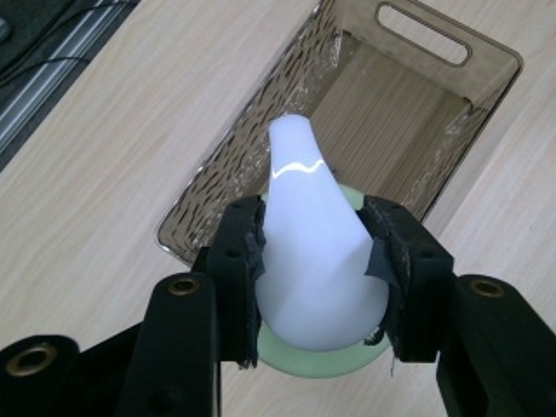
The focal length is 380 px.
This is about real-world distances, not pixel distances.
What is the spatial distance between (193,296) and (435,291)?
0.048m

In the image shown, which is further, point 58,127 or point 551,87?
point 58,127

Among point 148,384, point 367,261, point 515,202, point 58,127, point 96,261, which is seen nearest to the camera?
point 148,384

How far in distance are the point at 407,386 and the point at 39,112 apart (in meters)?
1.166

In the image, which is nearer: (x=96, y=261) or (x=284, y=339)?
(x=284, y=339)

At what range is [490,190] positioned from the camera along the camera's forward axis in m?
0.333

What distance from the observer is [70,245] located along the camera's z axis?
0.356 meters

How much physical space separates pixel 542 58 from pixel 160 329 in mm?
424

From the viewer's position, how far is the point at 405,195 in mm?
338

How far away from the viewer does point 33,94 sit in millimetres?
1074

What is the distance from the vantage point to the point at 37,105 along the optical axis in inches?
42.06

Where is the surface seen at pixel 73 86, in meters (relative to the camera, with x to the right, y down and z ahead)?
(-0.208, -0.125, 0.383)

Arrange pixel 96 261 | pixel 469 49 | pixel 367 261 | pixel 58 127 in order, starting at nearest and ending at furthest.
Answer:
pixel 367 261 → pixel 469 49 → pixel 96 261 → pixel 58 127

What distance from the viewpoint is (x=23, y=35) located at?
110.8 cm

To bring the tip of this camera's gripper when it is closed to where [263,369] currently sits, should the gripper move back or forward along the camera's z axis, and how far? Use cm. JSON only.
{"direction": "forward", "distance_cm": 21.0}

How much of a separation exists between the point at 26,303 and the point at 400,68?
0.414 m

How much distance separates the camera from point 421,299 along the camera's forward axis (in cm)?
7.7

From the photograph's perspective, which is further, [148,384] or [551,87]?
[551,87]

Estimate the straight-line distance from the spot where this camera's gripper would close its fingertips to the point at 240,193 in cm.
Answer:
24.1

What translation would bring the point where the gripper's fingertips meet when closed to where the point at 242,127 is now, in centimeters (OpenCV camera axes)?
(-3.8, -7.1, 18.3)

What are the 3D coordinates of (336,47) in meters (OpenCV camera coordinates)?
(0.056, -0.155, 0.362)

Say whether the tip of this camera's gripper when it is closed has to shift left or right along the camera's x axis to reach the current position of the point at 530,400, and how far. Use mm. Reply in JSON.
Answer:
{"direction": "right", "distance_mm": 21}

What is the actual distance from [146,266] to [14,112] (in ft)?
3.326

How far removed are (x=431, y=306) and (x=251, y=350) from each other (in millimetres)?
39

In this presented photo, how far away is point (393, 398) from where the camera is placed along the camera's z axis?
313 millimetres

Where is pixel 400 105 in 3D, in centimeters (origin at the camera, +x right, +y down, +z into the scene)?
(11.4, -9.6, 35.0)

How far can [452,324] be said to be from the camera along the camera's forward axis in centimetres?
7.1
